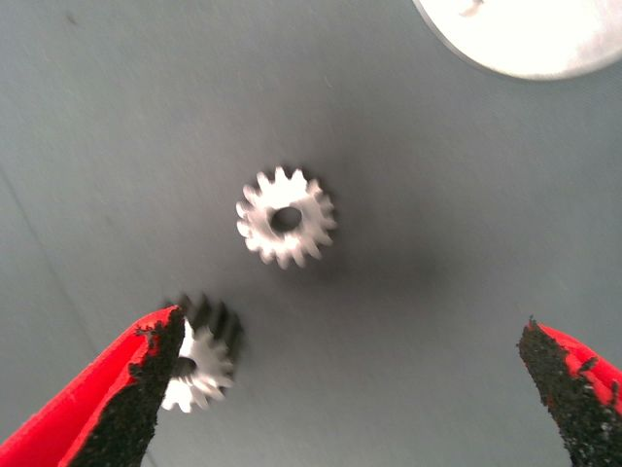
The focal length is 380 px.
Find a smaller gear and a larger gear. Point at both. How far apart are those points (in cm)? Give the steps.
Smaller gear: pixel (287, 217), depth ≈ 17.4 cm
Larger gear: pixel (202, 359), depth ≈ 18.0 cm
Offset across the image ≈ 7.8 cm
Depth offset = 18.0 − 17.4 = 0.6 cm
Total distance = √(offset across the image² + depth offset²) = √(7.8² + 0.6²) = 7.8 cm
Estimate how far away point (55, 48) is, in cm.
16.3
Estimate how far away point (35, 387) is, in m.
0.220
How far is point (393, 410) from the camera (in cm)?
23.1
